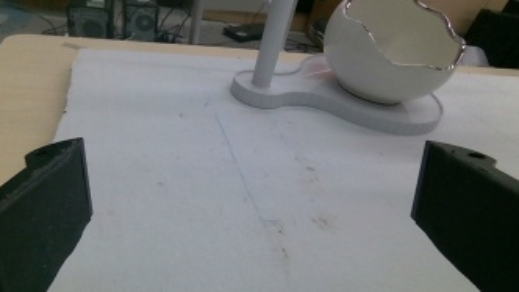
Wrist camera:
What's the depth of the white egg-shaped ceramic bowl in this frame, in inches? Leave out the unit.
15.9
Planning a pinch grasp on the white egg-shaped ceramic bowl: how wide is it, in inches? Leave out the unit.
5.0
